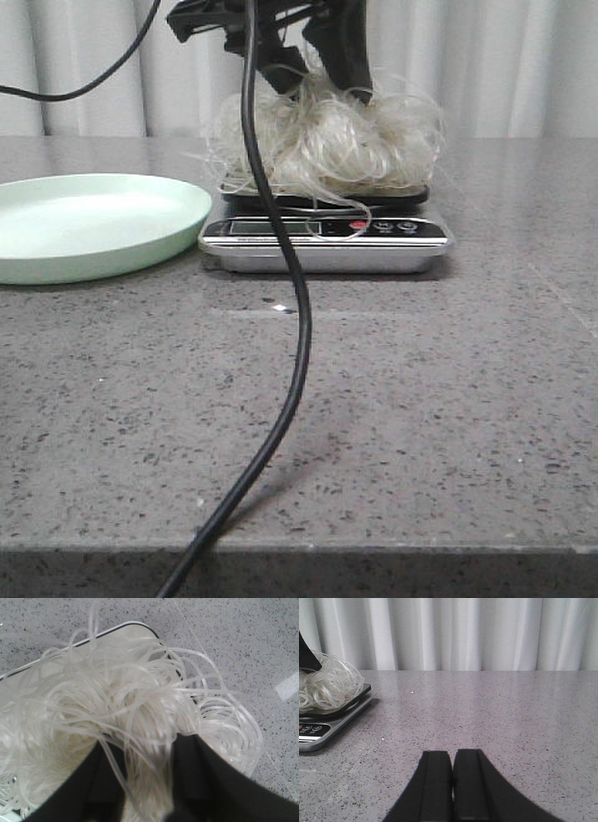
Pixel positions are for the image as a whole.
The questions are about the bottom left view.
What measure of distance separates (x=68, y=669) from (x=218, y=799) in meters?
0.098

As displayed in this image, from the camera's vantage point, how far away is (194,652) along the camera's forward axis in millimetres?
230

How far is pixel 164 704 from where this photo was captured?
11.7 centimetres

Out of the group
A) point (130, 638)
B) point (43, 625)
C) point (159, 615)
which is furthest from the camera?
point (159, 615)

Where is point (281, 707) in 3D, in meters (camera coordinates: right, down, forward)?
(0.138, 0.008, 0.243)

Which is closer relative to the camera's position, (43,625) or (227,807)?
(227,807)

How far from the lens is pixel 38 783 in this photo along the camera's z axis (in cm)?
12.9

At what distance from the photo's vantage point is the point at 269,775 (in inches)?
8.86

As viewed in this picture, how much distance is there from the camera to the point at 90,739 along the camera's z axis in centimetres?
11.6

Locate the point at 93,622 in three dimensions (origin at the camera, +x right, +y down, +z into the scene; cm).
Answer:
(-5.2, -7.1, 21.1)

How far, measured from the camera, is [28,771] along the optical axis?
0.423ft

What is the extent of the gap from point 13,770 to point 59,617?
0.447ft

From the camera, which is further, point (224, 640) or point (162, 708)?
point (224, 640)

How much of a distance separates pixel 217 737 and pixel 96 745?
0.083 m

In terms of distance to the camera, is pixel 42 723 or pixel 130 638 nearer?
pixel 42 723

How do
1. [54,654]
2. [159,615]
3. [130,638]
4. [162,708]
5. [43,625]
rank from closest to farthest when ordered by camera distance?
[162,708] → [54,654] → [130,638] → [43,625] → [159,615]

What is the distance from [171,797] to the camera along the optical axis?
102 mm

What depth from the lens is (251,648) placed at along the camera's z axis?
248 millimetres

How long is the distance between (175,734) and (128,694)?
0.105 feet

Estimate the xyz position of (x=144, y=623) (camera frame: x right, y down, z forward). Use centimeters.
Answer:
(-0.5, -7.1, 21.4)

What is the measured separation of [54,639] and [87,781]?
15.9cm

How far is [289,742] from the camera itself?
237 millimetres

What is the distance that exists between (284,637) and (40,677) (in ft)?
0.837
